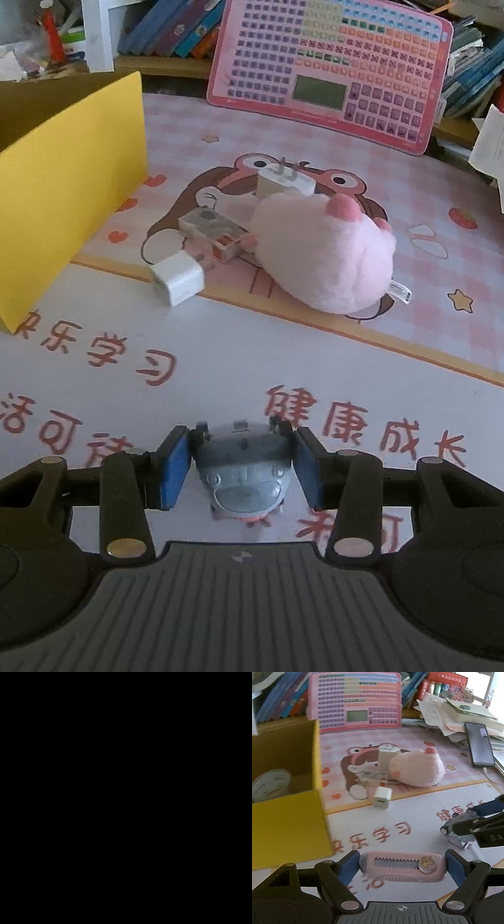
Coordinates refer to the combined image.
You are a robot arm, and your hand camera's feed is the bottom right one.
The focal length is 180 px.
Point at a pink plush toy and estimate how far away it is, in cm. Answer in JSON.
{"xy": [415, 771], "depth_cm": 32.6}
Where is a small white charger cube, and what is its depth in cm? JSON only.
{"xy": [381, 798], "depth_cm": 29.3}
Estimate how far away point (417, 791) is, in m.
0.360
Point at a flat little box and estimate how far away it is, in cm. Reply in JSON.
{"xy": [374, 781], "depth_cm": 33.9}
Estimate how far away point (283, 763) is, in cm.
29.5
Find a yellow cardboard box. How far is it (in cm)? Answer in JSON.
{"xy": [266, 826], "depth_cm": 14.3}
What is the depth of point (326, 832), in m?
0.191
